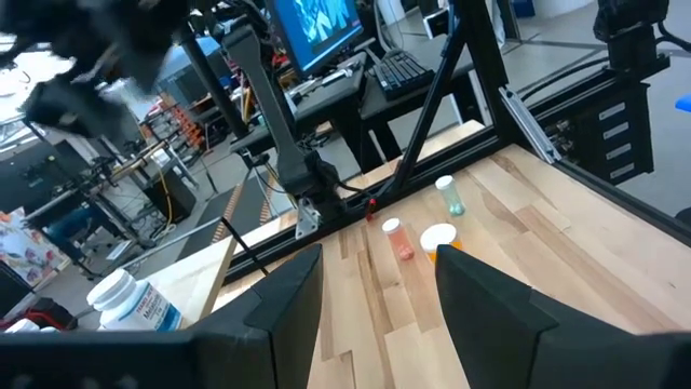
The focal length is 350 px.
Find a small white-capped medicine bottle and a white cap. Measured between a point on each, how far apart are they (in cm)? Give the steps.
Small white-capped medicine bottle: at (135, 308), depth ≈ 32.9 cm
White cap: at (439, 233), depth ≈ 42.0 cm
Gap in the image plane ≈ 31.8 cm
Depth gap = 42.0 - 32.9 = 9.1 cm
Straight-line distance = √(gap in the image plane² + depth gap²) = √(31.8² + 9.1²) = 33.1 cm
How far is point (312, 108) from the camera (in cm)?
101.1
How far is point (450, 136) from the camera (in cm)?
75.4
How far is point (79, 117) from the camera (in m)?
0.304
